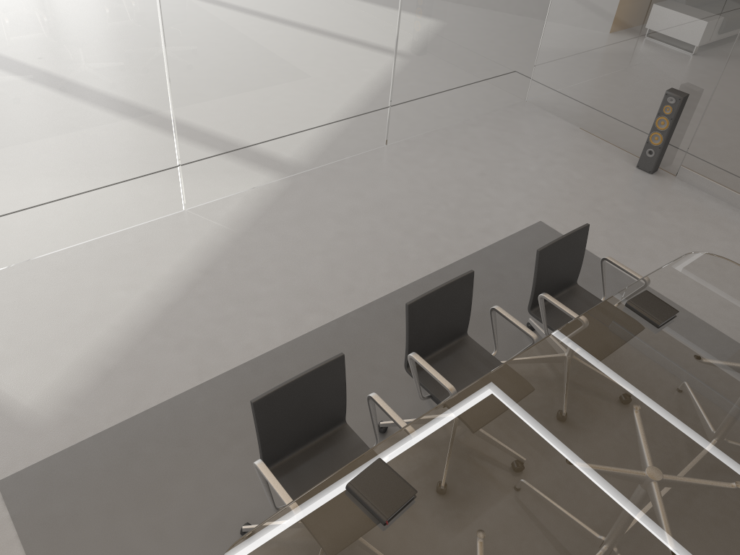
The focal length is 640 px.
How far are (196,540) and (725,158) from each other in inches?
189

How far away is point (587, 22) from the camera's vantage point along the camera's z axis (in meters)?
5.68

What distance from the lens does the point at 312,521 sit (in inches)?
81.4

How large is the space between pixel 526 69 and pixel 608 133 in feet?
3.38

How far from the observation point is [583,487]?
2246 millimetres

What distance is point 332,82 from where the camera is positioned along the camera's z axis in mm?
4797

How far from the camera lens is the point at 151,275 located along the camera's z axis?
4019 millimetres

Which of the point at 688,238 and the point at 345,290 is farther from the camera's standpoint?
the point at 688,238

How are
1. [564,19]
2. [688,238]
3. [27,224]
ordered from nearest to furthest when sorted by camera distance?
[27,224], [688,238], [564,19]

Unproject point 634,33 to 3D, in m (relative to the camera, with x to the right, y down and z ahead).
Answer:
(2.22, -2.05, 5.39)

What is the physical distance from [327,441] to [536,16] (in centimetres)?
479

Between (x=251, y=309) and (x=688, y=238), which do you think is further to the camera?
(x=688, y=238)

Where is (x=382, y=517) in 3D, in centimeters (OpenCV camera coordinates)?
(4, 77, 206)

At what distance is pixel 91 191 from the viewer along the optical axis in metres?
4.05

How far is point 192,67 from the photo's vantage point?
13.2 feet

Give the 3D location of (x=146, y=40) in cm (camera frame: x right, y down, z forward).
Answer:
(-131, -139, 375)

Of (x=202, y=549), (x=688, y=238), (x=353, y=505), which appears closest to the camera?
(x=353, y=505)

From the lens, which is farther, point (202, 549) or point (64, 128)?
point (64, 128)

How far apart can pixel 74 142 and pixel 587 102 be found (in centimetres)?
443

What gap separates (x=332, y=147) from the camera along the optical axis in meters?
5.17

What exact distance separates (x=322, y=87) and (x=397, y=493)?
342 centimetres

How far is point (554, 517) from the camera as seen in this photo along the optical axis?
215 cm

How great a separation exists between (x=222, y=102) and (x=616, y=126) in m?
3.57
